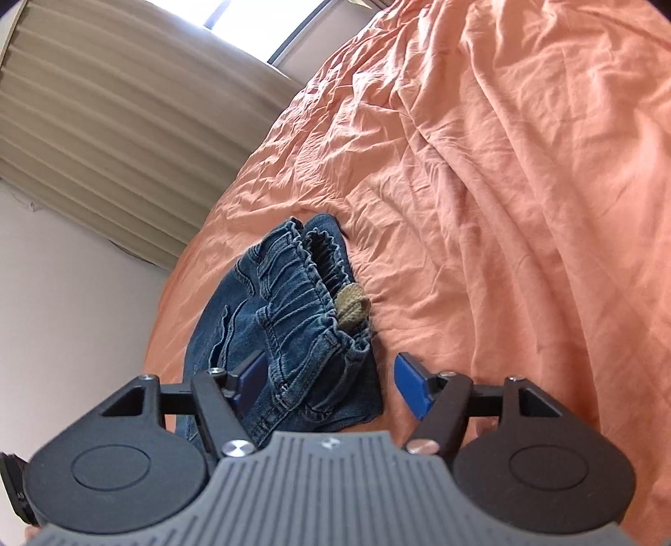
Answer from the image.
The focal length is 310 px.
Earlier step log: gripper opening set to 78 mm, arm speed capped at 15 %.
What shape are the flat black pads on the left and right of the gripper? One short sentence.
They are rounded, roughly circular discs.
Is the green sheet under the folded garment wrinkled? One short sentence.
The sheet is wrinkled, but it's orange-pink rather than green.
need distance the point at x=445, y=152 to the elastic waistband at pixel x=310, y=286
about 5 inches
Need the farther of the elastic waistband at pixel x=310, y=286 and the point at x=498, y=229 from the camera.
the elastic waistband at pixel x=310, y=286
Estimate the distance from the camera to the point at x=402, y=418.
about 6 inches
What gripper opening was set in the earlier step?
78 mm
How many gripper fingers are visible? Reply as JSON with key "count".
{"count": 2}
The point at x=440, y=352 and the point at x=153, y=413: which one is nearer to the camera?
the point at x=153, y=413
